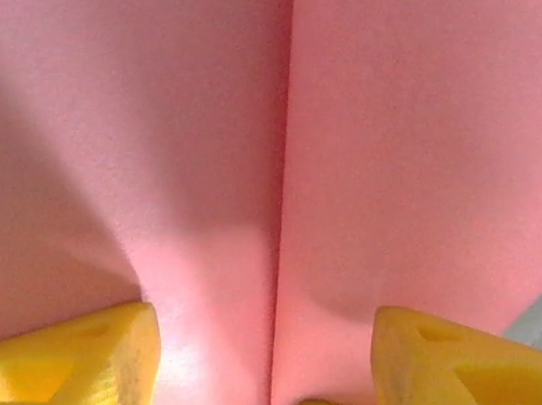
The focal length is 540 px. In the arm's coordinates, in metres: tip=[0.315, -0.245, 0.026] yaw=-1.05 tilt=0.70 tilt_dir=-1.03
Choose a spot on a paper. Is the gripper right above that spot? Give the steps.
Paper: pixel (120, 131)
Spot straight below the gripper: (222, 294)
Error right in the image ≈ -0.016 m
Error up in the image ≈ 0.038 m
Image right, in the arm's axes = (cos(yaw), sin(yaw)) = (cos(-1.05), sin(-1.05)) = (0.498, -0.867)
Image up, in the arm's axes = (-sin(yaw), cos(yaw)) = (0.867, 0.498)
Move = error right × image right + error up × image up = -0.016 × (0.498, -0.867) + 0.038 × (0.867, 0.498) = (0.025, 0.033) m
Target = tip + move = (0.315, -0.245) + (0.025, 0.033) = (0.340, -0.212) m
Length of the move = √(0.025² + 0.033²) = 0.041 m
Lined up (within 0.02 m)? 0.041 ≥ 0.02, so no
